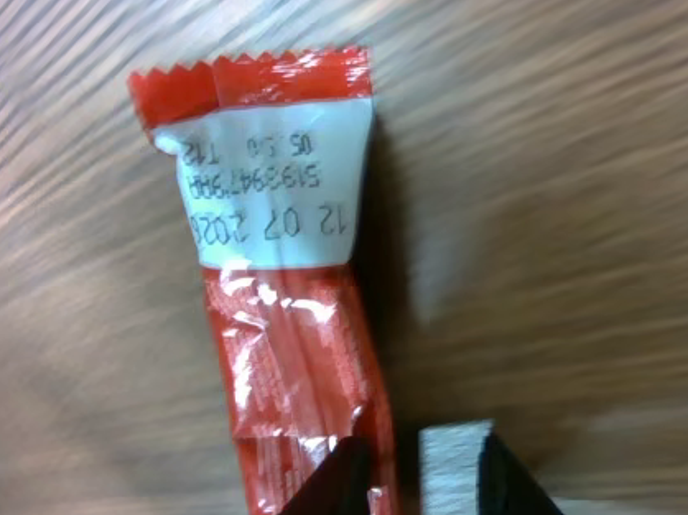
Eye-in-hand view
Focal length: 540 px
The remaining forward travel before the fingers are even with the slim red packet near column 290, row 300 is 0.6 cm.
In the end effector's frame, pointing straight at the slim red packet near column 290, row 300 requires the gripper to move up.
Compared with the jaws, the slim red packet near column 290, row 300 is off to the left.
